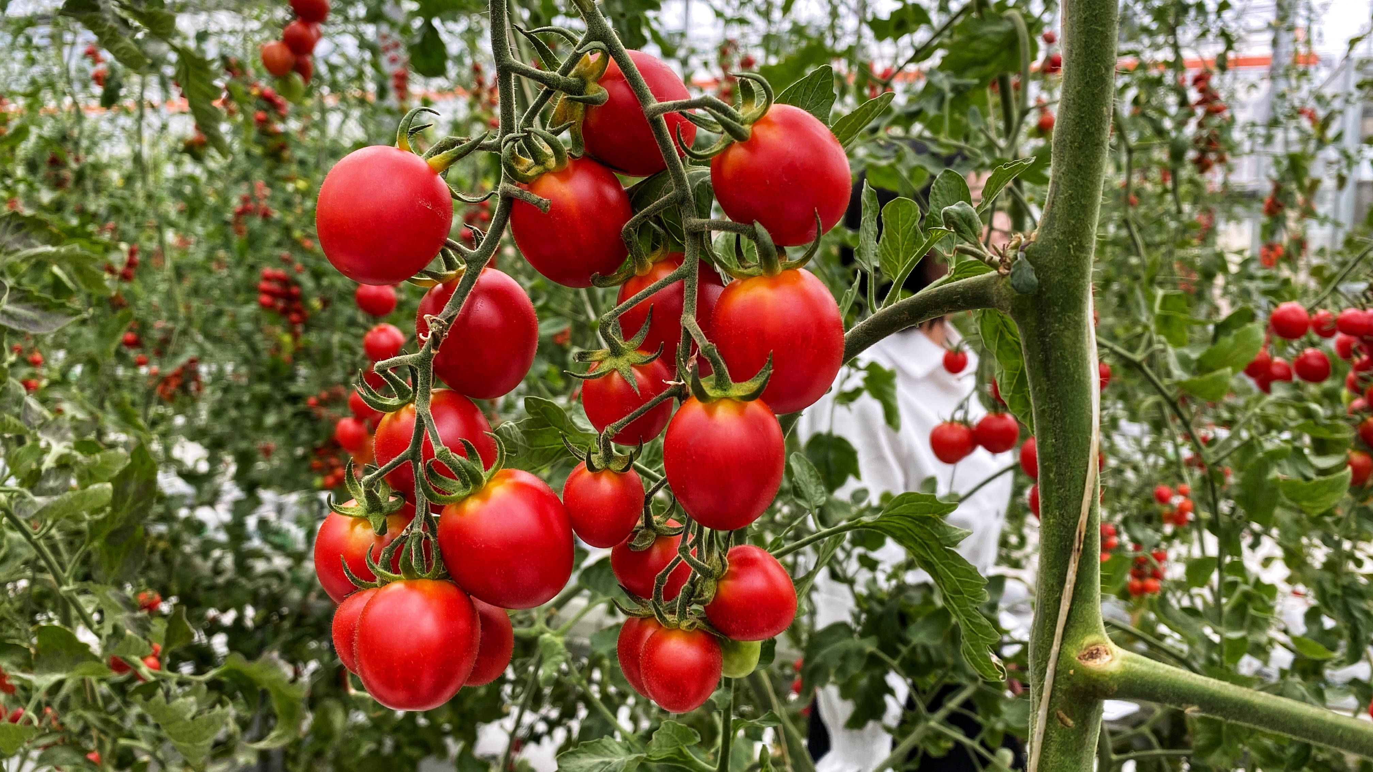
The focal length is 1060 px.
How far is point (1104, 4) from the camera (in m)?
0.240
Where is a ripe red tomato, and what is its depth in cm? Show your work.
Position in the image: (782, 335)
Opposite edges: (739, 279), (824, 392)
Size in pixels = √((824 − 739)² + (392 − 279)²) = 141 px
Physical size ≈ 3.1 cm
Depth = focal length × physical size / size in pixels = 1060 × 3.1 / 141 = 23.3 cm
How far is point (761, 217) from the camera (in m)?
0.237
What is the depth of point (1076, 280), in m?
0.252
